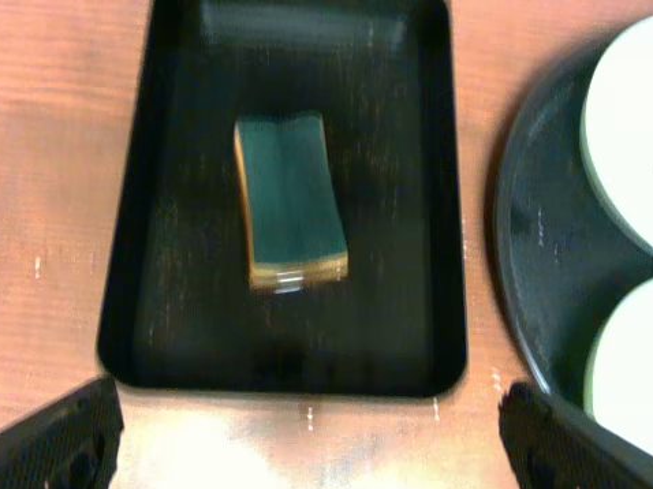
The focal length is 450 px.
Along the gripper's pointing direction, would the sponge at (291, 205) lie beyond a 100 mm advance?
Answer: Yes.
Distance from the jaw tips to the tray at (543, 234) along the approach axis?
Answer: 19.4 cm.
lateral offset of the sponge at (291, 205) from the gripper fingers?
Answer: 1.1 cm left.
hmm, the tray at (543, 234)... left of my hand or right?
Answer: Right.
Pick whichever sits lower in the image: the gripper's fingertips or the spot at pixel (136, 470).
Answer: The spot at pixel (136, 470).
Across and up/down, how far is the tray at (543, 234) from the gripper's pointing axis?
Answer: 15.2 cm right, 4.8 cm down.
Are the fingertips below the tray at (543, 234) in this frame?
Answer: Yes.
